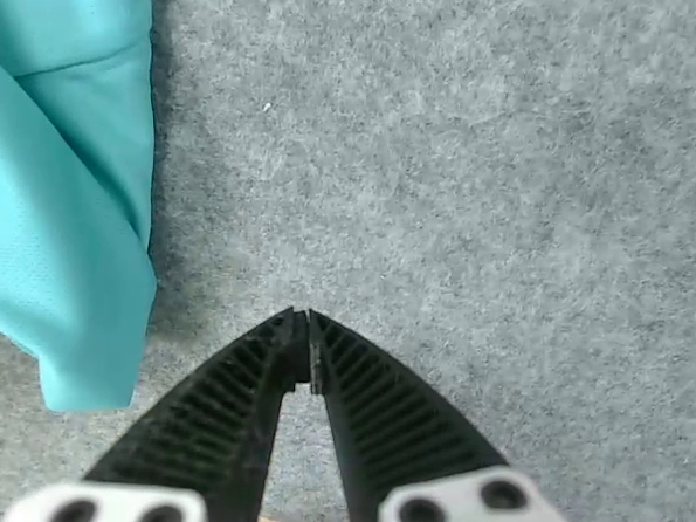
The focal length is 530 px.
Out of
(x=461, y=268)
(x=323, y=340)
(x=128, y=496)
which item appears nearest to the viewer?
(x=128, y=496)

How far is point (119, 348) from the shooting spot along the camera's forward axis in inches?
8.02

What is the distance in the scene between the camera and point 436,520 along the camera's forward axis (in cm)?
7.5

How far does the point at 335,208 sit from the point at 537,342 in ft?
0.332

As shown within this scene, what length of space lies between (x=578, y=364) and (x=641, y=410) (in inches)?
1.48

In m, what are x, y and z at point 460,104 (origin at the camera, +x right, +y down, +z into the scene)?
(0.041, -0.057, 0.194)

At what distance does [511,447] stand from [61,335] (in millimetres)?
192

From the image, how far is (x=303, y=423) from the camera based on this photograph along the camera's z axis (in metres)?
0.244

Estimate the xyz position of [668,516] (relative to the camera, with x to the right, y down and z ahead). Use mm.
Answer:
(153, 122, 256)

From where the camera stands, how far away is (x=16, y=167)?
16.2cm

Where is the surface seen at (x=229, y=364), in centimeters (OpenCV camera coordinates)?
(-2.4, 2.1, 11.0)

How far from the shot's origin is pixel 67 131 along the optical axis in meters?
0.197

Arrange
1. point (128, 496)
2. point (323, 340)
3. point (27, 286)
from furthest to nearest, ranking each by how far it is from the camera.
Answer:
point (27, 286)
point (323, 340)
point (128, 496)

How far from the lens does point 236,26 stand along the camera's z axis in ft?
0.615

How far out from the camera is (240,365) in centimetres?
10.9

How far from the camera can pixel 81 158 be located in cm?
19.9

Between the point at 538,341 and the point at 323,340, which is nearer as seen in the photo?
the point at 323,340

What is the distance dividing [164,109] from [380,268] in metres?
0.103

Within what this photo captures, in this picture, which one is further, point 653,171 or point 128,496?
point 653,171

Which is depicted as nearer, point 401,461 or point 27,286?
point 401,461

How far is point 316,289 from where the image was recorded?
0.721 ft

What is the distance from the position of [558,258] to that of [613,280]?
25 mm

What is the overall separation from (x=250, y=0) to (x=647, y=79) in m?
0.143
